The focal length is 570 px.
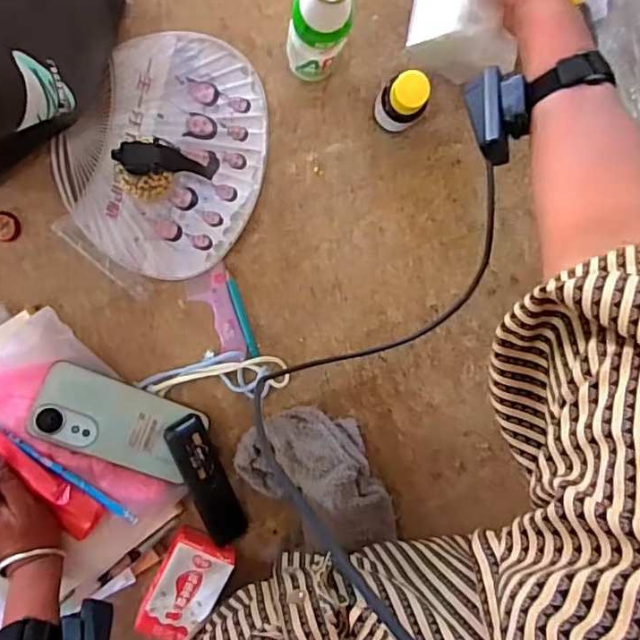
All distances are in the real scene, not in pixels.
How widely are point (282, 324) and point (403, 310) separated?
12.7 centimetres

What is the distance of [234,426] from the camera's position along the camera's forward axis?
587mm

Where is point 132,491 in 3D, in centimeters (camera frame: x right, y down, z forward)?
(-18.4, 16.9, 54.4)

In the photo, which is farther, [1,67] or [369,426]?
[369,426]

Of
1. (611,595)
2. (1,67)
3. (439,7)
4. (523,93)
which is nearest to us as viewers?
(611,595)

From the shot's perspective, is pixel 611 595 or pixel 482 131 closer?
pixel 611 595

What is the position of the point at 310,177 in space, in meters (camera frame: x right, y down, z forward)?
(-0.011, -0.140, 0.581)

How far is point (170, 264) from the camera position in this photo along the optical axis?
22.19 inches

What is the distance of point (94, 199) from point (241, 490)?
331 millimetres

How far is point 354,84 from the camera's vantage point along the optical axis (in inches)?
22.89

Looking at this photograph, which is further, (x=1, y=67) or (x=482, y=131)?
(x=482, y=131)

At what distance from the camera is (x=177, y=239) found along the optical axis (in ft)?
1.854

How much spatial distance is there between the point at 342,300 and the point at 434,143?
0.591 ft

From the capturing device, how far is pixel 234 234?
57.0cm

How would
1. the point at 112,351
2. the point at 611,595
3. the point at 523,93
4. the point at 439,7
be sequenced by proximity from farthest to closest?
the point at 112,351
the point at 439,7
the point at 523,93
the point at 611,595

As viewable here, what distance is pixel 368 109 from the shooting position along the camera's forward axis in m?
0.584

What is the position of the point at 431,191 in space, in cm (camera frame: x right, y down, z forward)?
(11.2, -13.0, 60.3)

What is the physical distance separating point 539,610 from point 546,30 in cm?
40.0

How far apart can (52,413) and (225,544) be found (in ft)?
0.720

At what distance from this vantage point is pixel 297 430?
565mm

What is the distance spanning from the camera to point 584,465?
30.1 centimetres

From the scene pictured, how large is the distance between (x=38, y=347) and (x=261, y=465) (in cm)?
23.9

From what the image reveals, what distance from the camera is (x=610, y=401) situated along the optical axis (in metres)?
0.304
